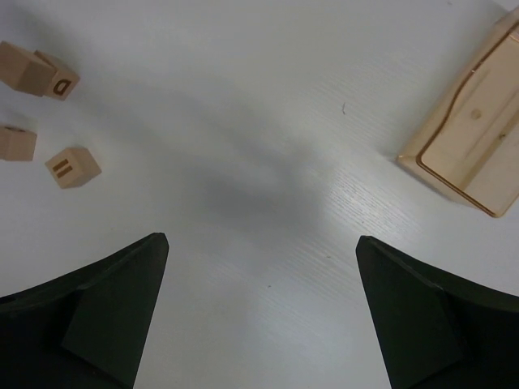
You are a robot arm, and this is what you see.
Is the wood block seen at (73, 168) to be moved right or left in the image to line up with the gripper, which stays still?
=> Right
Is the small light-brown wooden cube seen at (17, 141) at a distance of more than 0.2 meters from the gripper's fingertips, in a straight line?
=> Yes
